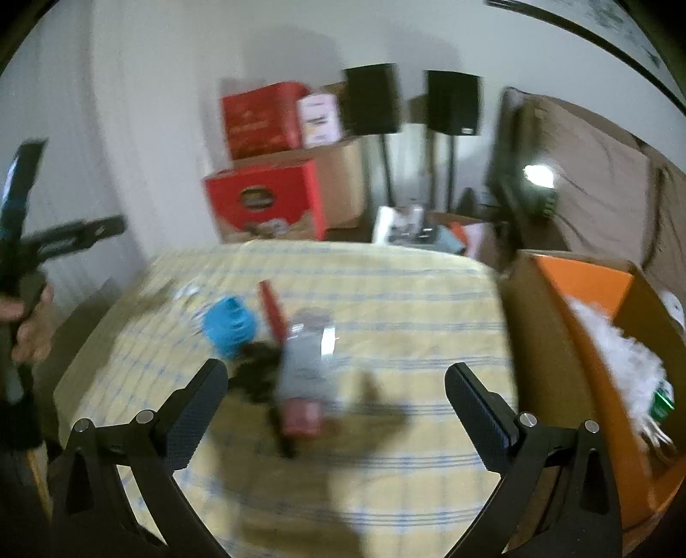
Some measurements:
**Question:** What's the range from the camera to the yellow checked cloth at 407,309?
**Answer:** 28.2cm

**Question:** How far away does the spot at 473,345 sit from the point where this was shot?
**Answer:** 23.2cm

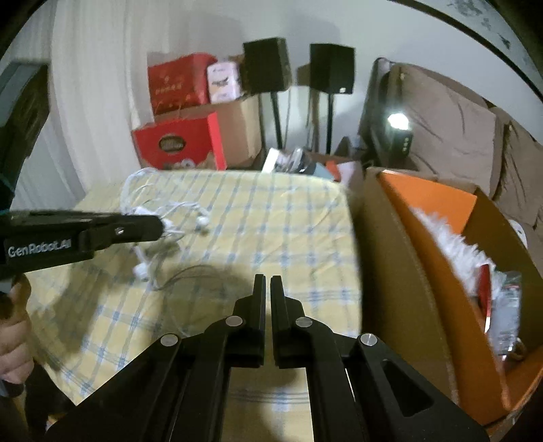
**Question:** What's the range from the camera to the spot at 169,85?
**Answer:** 56.9cm

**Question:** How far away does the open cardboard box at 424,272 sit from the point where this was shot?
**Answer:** 12.3cm

